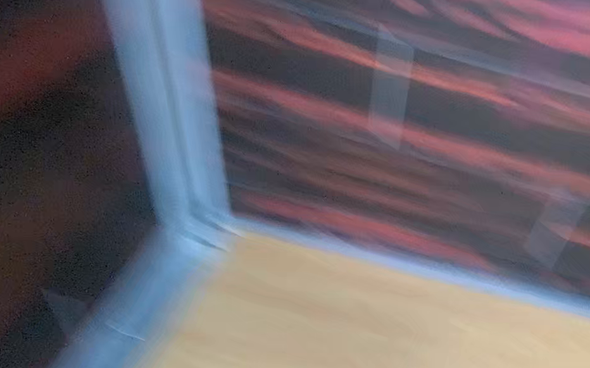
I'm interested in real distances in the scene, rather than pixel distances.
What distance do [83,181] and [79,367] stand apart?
16.6cm

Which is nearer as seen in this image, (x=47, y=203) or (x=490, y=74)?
(x=490, y=74)

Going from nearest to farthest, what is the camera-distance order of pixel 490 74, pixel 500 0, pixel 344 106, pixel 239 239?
pixel 500 0 < pixel 490 74 < pixel 344 106 < pixel 239 239

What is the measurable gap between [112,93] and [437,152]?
32.6cm

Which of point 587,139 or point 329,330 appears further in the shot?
point 329,330

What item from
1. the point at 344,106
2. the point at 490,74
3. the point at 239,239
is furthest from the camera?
the point at 239,239

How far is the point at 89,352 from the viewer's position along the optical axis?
0.471m

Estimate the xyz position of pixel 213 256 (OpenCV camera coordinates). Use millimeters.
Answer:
(-91, 85, 555)

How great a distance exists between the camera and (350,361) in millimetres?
440

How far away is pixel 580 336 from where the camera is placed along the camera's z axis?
0.452 meters

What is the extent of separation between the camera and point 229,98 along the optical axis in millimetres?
508

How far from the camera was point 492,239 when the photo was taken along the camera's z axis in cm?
49.6

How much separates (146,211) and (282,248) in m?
0.156

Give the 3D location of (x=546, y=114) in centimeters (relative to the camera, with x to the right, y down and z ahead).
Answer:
(25.0, -6.9, 39.0)

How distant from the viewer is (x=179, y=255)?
557mm

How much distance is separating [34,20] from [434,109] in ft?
1.094

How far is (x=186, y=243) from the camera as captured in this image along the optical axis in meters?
0.572

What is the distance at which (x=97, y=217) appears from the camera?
502mm

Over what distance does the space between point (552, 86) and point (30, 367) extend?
1.763ft

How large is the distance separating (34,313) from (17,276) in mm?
37

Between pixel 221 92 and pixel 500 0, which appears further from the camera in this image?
pixel 221 92

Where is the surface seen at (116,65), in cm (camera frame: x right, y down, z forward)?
(-15.8, -10.0, 49.0)

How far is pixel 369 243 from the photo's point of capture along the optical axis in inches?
22.17
